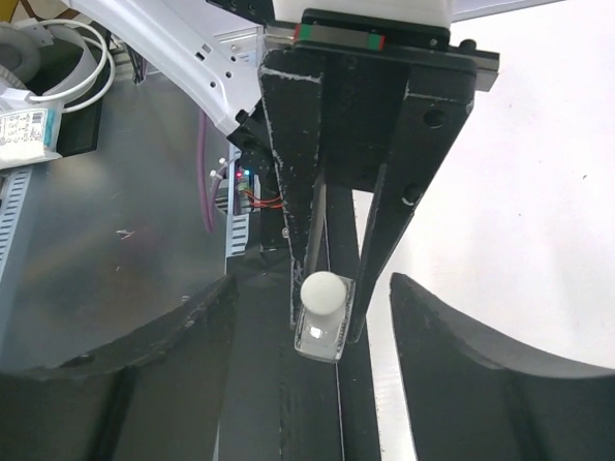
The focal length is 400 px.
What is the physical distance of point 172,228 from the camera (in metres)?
0.547

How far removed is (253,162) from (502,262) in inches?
11.57

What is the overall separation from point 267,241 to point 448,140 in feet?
1.253

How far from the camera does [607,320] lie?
1.282 ft

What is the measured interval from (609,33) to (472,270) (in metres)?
0.393

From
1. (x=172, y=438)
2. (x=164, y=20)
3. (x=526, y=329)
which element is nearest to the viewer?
(x=172, y=438)

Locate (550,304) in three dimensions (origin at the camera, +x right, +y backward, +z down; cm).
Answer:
(25.2, -40.9, 7.7)

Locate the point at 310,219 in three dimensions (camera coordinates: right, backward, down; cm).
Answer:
(0.1, -16.9, -0.4)

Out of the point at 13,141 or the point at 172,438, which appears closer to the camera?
the point at 172,438

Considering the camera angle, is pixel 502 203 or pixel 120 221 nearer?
pixel 502 203

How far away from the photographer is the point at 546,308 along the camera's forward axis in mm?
408

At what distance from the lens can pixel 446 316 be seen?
0.100 meters

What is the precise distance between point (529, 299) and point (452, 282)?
80 millimetres

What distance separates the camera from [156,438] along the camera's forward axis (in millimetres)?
75

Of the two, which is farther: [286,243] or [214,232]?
[214,232]

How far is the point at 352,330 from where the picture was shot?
186 millimetres

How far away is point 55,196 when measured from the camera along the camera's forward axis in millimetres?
617

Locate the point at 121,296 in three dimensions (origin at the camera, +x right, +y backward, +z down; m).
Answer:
(-0.238, -0.519, 0.084)

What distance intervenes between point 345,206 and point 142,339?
0.430 meters

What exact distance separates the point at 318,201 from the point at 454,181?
0.365 metres

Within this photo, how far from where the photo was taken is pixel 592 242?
0.425 metres

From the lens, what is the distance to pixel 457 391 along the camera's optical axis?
3.12 inches

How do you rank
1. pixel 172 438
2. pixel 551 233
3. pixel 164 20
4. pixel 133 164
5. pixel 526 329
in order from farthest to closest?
pixel 133 164
pixel 551 233
pixel 526 329
pixel 164 20
pixel 172 438
